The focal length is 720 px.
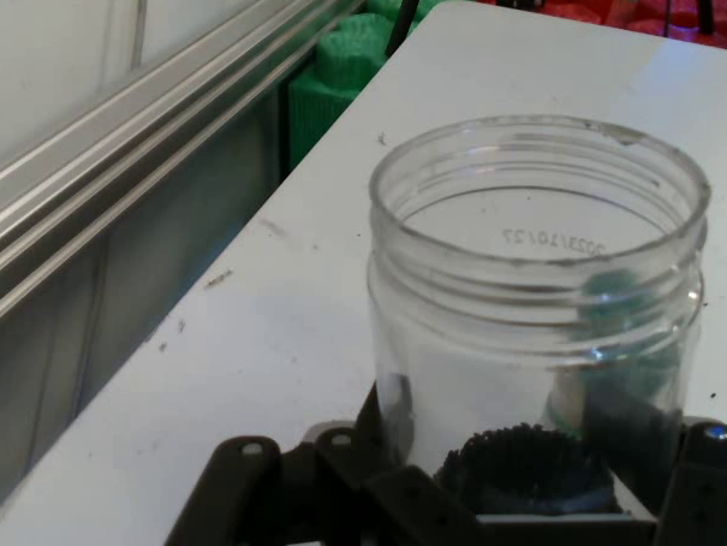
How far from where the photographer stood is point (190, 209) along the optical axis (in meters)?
0.785

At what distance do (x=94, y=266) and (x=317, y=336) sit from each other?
35.4cm

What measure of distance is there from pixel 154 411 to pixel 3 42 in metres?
0.313

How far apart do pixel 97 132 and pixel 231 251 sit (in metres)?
0.177

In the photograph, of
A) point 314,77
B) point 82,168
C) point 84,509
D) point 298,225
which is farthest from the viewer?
point 314,77

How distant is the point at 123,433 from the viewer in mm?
314

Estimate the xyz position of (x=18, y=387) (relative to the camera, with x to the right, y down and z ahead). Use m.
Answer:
(-0.282, 0.094, 0.599)

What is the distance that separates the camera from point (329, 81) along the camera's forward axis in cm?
76.1

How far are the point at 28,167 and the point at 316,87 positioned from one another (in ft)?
1.164

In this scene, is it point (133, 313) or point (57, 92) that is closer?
point (57, 92)

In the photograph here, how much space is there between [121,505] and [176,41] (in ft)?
1.588

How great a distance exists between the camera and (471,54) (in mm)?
635

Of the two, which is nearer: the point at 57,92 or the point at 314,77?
the point at 57,92

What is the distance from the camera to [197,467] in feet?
0.992

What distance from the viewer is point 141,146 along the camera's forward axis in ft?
1.746

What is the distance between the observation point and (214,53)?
24.80 inches

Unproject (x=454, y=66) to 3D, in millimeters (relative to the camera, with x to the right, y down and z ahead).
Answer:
(77, -174, 614)

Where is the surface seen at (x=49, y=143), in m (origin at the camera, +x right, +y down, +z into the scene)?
(-0.215, -0.089, 0.503)

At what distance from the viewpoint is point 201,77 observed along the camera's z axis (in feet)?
1.942

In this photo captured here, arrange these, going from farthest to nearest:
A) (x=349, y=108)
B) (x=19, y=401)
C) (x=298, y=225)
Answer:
(x=19, y=401)
(x=349, y=108)
(x=298, y=225)

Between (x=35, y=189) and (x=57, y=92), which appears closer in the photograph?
(x=35, y=189)

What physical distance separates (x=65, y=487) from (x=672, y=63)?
1.937 ft

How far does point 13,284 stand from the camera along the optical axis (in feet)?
1.472
